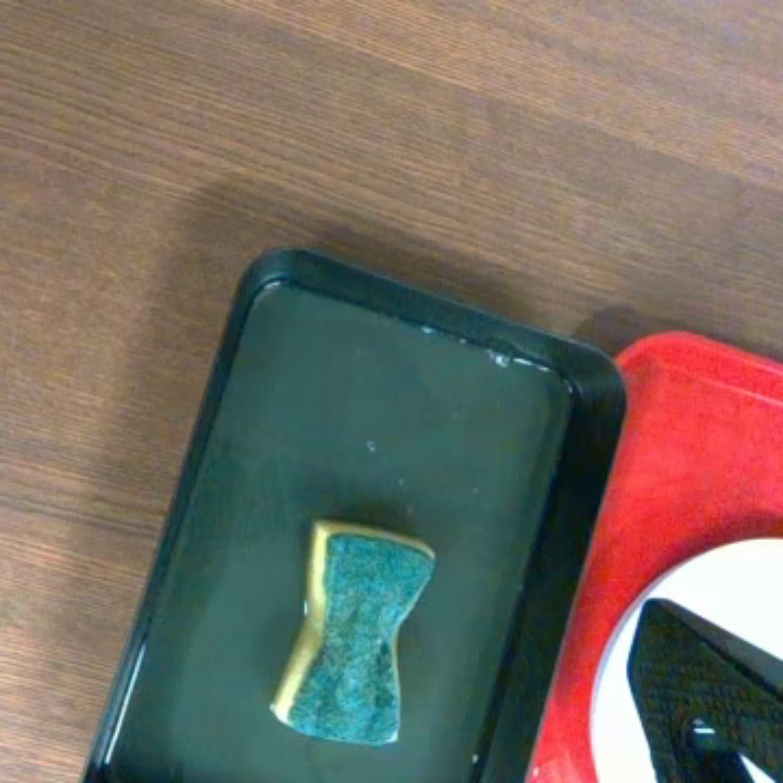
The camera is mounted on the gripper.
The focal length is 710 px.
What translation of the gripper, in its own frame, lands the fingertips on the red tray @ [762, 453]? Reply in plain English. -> Measured from the fingertips in the gripper frame, the red tray @ [762, 453] lies 25.3 centimetres to the right, 12.2 centimetres down and 25.2 centimetres forward.
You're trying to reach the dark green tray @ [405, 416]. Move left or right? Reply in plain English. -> Relative to my fingers, the dark green tray @ [405, 416] is on my right.
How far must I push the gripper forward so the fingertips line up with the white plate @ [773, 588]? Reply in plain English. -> Depth-wise, along the approach, the white plate @ [773, 588] lies in front of the fingers by 21.6 centimetres.
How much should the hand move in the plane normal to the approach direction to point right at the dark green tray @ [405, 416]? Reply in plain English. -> To line the gripper up with the dark green tray @ [405, 416] in its own frame, it should move 5.8 centimetres to the right and 9.3 centimetres down.
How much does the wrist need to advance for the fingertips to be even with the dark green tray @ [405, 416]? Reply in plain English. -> Only counting the approach direction, the dark green tray @ [405, 416] is forward of the fingertip plane by 24.0 centimetres.
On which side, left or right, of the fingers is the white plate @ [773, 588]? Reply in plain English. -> The side of the gripper that the white plate @ [773, 588] is on is the right.
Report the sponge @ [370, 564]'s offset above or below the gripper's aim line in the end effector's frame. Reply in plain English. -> In the gripper's frame, the vertical correction needed to align with the sponge @ [370, 564] is 13.6 centimetres down.
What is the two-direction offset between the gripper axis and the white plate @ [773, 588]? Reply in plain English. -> To center the white plate @ [773, 588] on the tool axis, the gripper moves 25.5 centimetres to the right and 18.3 centimetres down.
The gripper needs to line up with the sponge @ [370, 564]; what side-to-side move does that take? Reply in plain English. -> Centering the tool tip on the sponge @ [370, 564] calls for a sideways translation of 3.7 centimetres to the right.
